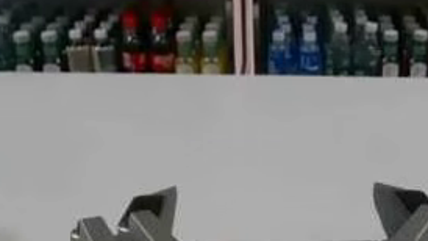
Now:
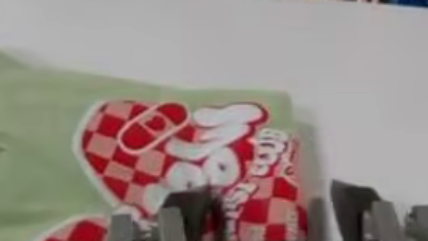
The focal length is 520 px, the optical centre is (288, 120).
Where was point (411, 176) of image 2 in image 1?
[126, 187]
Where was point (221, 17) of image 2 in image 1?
[37, 93]
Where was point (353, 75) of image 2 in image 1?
[119, 127]
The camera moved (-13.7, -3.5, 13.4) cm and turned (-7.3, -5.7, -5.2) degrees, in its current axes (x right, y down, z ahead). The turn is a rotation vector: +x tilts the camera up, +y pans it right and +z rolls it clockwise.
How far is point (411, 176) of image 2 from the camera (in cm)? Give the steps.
Match in image 1: (126, 187)
Lens distortion: small
With the camera's turn undone = (126, 187) rotated by (7.3, 5.7, 5.2) degrees = (180, 107)
Disparity in x = 180 − 411 = -231 px
Pixels from centre = 180 − 288 = -108 px
Depth = (focal length × move right − pixels from centre × move ahead) / disparity = (520 × (-13.7) − (-108) × 13.4) / (-231) = (-7124 − (-1447.2)) / (-231) = -5676.8 / (-231) = 24.6 cm
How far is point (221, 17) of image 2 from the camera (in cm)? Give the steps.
Match in image 1: (37, 93)
Lens distortion: small
With the camera's turn undone = (37, 93) rotated by (7.3, 5.7, 5.2) degrees = (101, 8)
Disparity in x = 101 − 221 = -120 px
Pixels from centre = 101 − 288 = -187 px
Depth = (focal length × move right − pixels from centre × move ahead) / disparity = (520 × (-13.7) − (-187) × 13.4) / (-120) = (-7124 − (-2505.8)) / (-120) = -4618.2 / (-120) = 38.5 cm
